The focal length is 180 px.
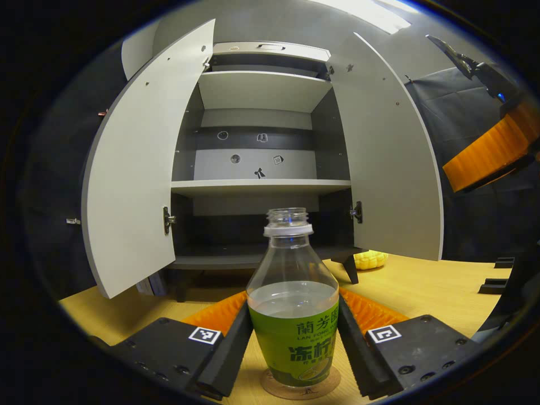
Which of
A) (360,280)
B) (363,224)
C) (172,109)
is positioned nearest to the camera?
(172,109)

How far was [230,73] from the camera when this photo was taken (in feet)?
1.540

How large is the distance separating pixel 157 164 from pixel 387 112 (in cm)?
49.9

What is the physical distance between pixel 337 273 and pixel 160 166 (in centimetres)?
64.1

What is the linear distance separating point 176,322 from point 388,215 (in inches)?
15.62

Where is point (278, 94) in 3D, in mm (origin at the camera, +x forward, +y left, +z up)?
(614, -19, 499)

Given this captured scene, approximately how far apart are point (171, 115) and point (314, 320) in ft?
1.540

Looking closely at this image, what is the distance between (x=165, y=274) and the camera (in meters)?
0.439

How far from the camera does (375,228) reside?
0.361m

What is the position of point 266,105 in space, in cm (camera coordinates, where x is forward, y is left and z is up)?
(70.0, 2.9, 49.2)

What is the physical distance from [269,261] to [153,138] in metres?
0.339

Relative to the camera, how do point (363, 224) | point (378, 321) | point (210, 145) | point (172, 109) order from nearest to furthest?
point (378, 321) < point (172, 109) < point (363, 224) < point (210, 145)

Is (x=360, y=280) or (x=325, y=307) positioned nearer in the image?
(x=325, y=307)

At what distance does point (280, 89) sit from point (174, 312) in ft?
2.962

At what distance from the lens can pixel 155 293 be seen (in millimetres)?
402

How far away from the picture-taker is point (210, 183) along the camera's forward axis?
1.305ft

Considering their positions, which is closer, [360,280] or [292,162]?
[360,280]

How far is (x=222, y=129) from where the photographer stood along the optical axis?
2.282ft

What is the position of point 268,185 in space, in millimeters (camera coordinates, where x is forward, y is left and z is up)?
(440, 4, 46)

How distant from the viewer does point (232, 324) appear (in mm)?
83

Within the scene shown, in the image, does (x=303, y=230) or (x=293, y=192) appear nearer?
(x=303, y=230)

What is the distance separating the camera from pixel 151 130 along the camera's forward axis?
0.257 m

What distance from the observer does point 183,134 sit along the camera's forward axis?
0.478 metres
